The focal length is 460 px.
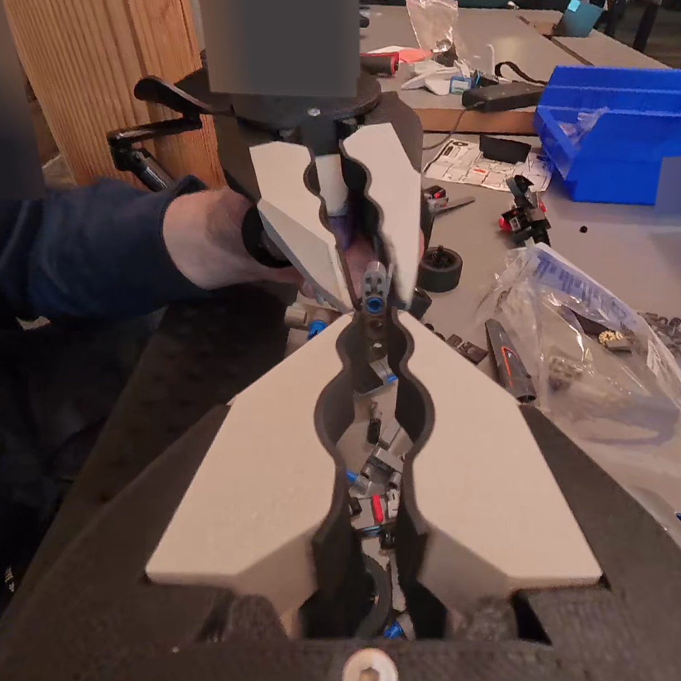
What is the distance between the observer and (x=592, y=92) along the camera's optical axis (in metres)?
0.63

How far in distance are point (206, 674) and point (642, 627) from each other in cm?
5.2

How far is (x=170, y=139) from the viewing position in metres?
0.68

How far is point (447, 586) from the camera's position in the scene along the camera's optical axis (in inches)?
2.71

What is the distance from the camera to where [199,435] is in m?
0.09

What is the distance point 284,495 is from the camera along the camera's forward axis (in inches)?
2.95

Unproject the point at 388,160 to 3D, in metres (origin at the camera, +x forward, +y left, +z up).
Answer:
(0.200, -0.022, 0.076)

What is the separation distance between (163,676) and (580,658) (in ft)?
0.16

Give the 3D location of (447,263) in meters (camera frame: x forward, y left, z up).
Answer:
(0.418, -0.101, 0.069)

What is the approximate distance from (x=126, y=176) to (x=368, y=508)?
63.5cm

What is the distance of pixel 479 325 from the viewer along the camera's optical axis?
1.238 feet

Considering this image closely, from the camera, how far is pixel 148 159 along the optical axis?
552 millimetres

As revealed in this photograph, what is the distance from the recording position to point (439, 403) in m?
0.09

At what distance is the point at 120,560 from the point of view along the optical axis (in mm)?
67

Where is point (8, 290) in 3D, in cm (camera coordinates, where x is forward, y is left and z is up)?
(40.4, 26.8, 3.9)
